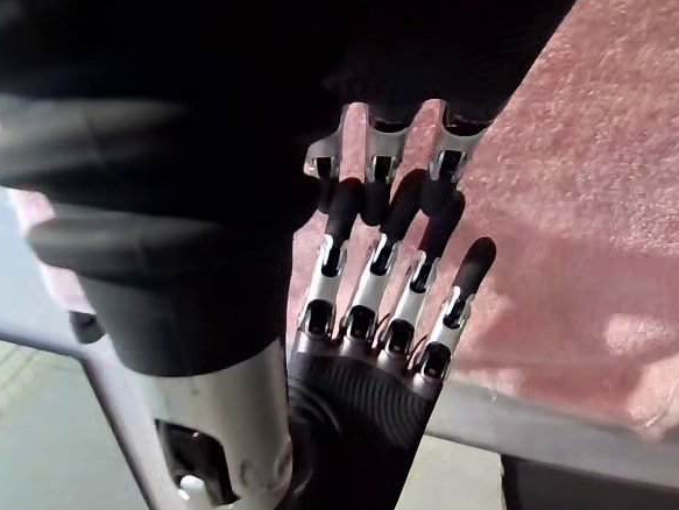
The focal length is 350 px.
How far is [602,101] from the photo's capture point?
18.9 cm

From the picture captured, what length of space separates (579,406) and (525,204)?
22.3 centimetres

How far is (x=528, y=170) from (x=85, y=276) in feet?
0.738

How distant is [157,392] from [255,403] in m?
0.018

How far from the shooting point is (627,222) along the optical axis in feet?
0.726

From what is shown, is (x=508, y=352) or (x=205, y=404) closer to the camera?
(x=205, y=404)

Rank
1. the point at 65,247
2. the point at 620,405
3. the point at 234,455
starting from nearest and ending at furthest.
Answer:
1. the point at 65,247
2. the point at 234,455
3. the point at 620,405

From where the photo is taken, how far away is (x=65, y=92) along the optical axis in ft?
0.136

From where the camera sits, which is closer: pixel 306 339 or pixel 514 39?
pixel 514 39

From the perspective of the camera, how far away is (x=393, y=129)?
0.140 m

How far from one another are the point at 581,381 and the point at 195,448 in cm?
33.9

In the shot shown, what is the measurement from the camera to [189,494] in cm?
7.6

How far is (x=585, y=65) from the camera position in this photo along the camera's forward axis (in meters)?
0.181

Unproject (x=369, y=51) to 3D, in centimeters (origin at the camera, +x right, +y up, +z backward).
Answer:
(0.5, 3.3, -5.9)

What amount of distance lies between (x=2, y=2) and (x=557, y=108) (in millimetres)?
223

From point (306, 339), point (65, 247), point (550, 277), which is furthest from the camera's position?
point (550, 277)

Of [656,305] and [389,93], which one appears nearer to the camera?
[389,93]

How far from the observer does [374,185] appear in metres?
0.166

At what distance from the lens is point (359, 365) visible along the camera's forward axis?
185 mm

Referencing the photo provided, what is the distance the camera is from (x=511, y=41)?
6.2 cm

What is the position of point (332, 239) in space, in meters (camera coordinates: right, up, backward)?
(-0.003, 0.008, -0.173)

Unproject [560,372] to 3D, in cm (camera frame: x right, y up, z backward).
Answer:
(18.8, -10.0, -29.6)

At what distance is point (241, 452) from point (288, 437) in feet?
0.046
